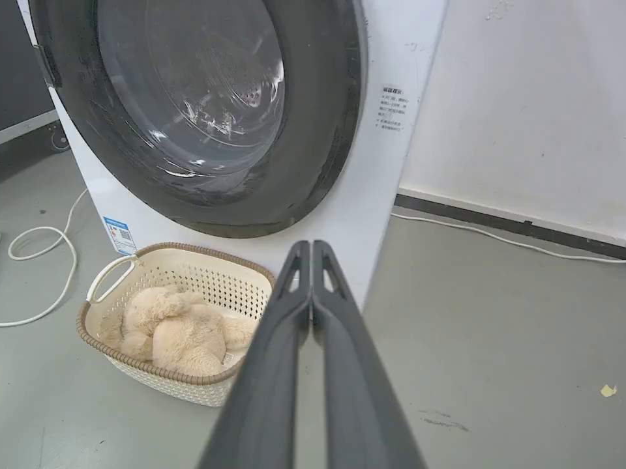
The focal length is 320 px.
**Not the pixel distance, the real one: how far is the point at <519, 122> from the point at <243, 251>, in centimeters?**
~73.8 cm

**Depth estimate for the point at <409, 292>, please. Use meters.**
The camera is 0.784 m from the point at <409, 292>.

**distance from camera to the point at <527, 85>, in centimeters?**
About 73.8 cm.

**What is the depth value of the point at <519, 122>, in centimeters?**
Roughly 78.9 cm from the viewpoint.

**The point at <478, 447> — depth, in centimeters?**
Approximately 53.2 cm.

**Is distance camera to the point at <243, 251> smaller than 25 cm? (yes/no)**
No.

